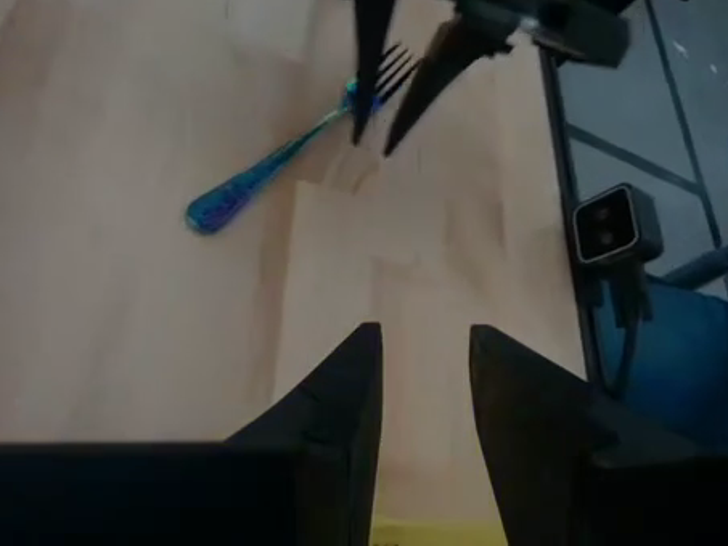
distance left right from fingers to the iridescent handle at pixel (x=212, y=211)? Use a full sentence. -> To line the gripper up with the iridescent handle at pixel (x=212, y=211), it needs to move 9.3 cm left.
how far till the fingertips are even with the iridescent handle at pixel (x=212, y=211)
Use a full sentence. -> The approach-axis offset between the TCP and the iridescent handle at pixel (x=212, y=211) is 14.0 cm.
